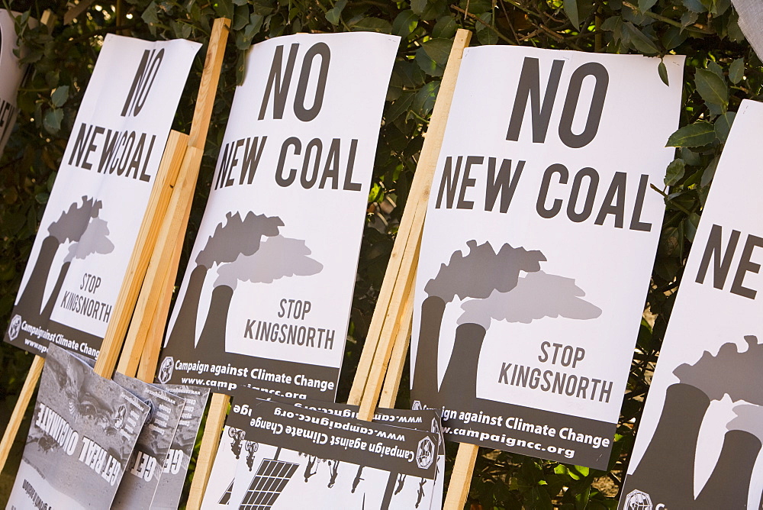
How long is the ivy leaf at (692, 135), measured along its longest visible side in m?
About 0.08 metres, I think.

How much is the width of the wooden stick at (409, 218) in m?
Somewhere near 0.04 metres.

